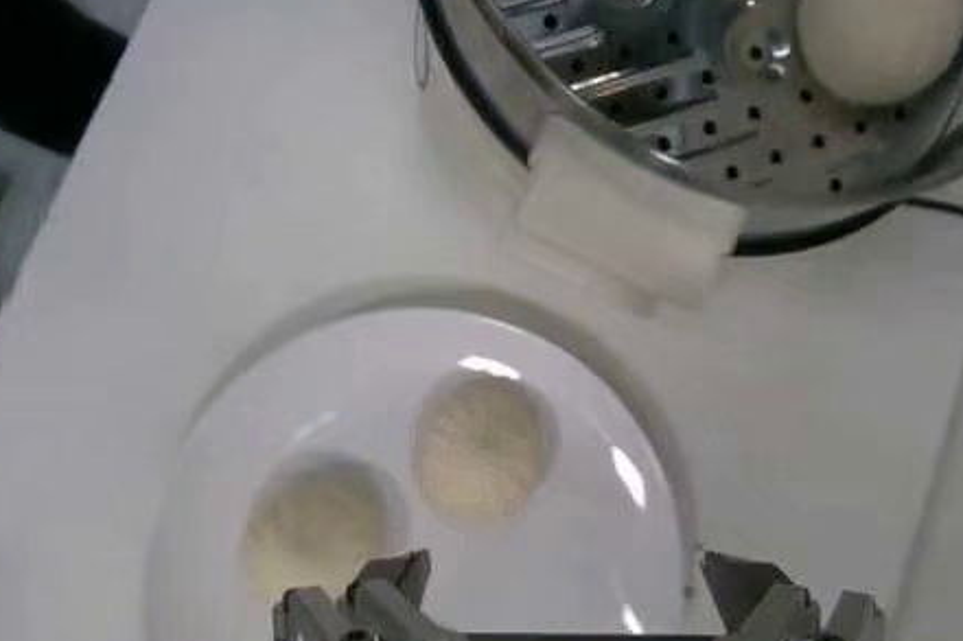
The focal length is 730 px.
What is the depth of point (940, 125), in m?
0.335
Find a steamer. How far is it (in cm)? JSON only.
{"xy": [705, 130], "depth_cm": 33.9}
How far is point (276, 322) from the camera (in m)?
0.436
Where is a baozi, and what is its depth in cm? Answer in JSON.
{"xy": [885, 40], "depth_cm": 31.7}
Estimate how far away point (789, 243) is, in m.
0.342
